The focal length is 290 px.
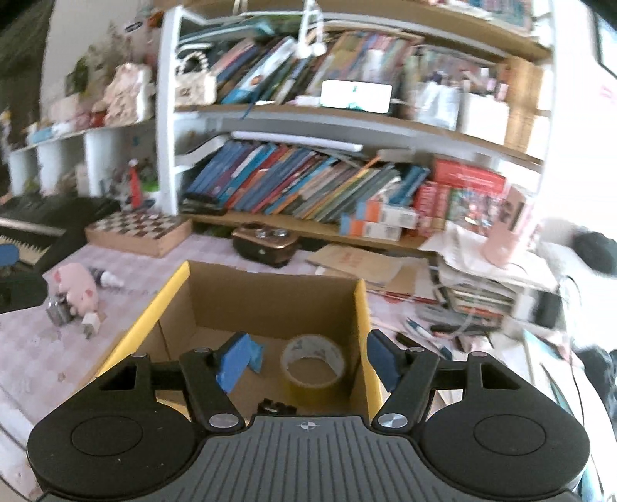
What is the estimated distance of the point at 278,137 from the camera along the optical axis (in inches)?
25.12

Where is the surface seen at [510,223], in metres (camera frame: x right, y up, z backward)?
(0.387, 0.084, -0.453)

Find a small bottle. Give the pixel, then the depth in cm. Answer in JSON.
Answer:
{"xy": [106, 277], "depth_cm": 46.5}

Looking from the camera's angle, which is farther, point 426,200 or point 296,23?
point 426,200

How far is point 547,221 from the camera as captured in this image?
2.692 ft

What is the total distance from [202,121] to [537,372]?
3.475 ft

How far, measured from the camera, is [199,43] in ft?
1.68

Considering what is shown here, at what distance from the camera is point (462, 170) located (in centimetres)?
64.6

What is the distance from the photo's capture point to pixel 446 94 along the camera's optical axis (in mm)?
474

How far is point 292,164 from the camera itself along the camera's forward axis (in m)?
0.69

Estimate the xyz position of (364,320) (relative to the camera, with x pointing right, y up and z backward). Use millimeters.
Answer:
(58, -57, -303)

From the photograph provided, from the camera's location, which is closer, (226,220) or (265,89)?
(265,89)

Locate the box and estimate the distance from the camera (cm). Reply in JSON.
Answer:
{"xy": [359, 309], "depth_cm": 33.1}

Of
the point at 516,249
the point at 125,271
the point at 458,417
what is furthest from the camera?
the point at 125,271

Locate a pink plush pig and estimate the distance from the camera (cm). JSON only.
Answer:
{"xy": [77, 290], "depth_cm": 37.5}

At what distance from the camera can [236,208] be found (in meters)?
0.77

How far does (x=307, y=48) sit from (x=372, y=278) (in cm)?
50.8

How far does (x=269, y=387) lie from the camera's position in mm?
341

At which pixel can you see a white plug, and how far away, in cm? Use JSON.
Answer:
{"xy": [91, 323], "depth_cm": 35.6}

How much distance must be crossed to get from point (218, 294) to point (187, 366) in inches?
12.60

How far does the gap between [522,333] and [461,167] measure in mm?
454
